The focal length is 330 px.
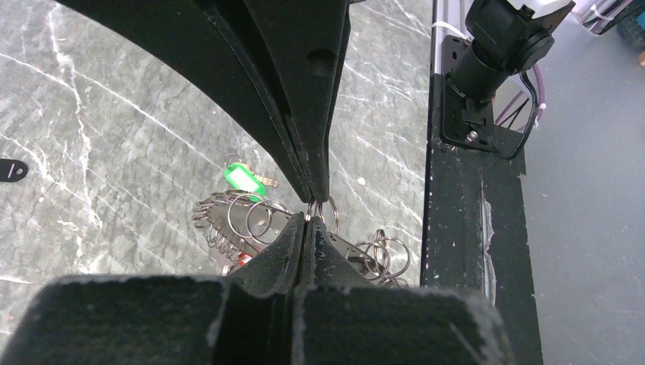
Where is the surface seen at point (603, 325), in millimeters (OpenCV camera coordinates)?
(285, 142, 328)

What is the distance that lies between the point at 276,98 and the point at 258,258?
0.152 ft

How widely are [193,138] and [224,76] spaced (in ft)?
0.946

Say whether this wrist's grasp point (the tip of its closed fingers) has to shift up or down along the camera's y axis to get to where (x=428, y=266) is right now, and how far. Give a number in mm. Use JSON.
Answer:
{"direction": "down", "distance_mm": 65}

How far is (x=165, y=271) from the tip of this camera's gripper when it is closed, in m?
0.198

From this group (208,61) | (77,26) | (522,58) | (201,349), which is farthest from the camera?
(77,26)

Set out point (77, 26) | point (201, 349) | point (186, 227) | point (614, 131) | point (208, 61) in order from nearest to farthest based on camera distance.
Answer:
point (201, 349) → point (208, 61) → point (186, 227) → point (77, 26) → point (614, 131)

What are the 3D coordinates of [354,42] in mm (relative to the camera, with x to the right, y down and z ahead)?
(46, -201, 463)

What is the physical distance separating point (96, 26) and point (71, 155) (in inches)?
7.36

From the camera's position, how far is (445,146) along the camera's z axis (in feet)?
1.320

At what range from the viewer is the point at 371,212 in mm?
345

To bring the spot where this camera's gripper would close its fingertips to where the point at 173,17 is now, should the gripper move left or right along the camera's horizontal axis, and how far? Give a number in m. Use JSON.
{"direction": "left", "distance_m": 0.023}

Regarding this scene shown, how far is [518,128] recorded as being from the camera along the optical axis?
43.7 cm

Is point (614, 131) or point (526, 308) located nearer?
point (526, 308)

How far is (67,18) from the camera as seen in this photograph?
0.395m

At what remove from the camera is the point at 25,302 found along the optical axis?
0.845 feet

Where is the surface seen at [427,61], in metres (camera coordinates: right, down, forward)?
(0.152, -0.176, 0.470)

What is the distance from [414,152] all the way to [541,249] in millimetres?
174

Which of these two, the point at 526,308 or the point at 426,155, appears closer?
the point at 526,308

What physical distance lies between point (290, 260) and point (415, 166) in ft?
1.038

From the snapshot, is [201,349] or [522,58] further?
[522,58]

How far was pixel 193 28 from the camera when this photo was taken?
68mm

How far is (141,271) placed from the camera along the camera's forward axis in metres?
0.282

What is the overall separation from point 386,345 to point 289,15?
0.063m

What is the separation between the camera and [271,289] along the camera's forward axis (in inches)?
2.77

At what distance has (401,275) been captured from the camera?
319 millimetres

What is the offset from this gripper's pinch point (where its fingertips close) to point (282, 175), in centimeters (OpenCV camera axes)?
(-3.5, -2.7, 19.8)
